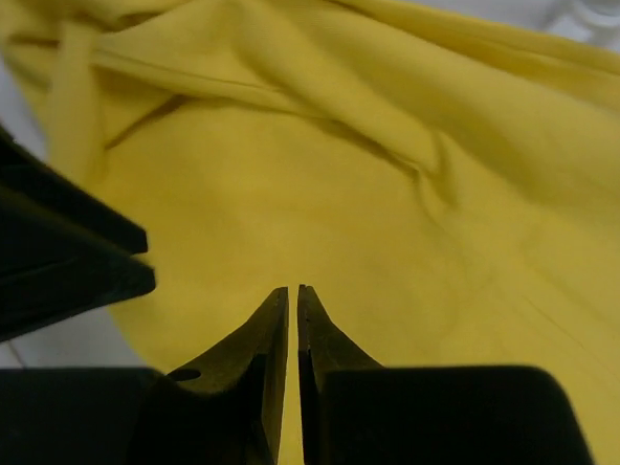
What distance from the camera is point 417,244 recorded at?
295 millimetres

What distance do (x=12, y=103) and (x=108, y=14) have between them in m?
0.192

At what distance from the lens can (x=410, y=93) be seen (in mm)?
289

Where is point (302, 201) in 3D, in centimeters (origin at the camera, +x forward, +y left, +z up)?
(30.8, 0.6, 2.3)

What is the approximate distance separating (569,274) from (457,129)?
0.126 metres

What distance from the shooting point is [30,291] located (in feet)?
0.545

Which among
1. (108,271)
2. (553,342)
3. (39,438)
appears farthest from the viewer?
(553,342)

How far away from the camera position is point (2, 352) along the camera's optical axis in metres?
0.317

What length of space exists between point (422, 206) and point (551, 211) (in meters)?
0.089

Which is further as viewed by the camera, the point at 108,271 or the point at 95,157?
the point at 95,157

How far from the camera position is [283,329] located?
0.333 feet

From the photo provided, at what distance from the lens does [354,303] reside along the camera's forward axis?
0.289 metres

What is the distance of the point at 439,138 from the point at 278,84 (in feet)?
0.396

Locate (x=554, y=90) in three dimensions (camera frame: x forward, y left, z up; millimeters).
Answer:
(309, -182, 106)

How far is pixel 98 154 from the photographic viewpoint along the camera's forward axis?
289 millimetres

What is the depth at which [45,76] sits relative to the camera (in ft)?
0.913

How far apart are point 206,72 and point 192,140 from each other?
53 mm

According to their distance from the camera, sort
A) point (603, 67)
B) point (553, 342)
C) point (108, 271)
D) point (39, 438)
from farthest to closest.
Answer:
point (603, 67)
point (553, 342)
point (108, 271)
point (39, 438)

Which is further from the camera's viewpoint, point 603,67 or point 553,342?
point 603,67

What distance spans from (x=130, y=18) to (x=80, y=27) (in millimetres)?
37

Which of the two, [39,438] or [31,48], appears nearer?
[39,438]

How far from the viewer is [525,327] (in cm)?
27.4

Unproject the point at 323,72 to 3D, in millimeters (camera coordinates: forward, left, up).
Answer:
(284, -9, 109)
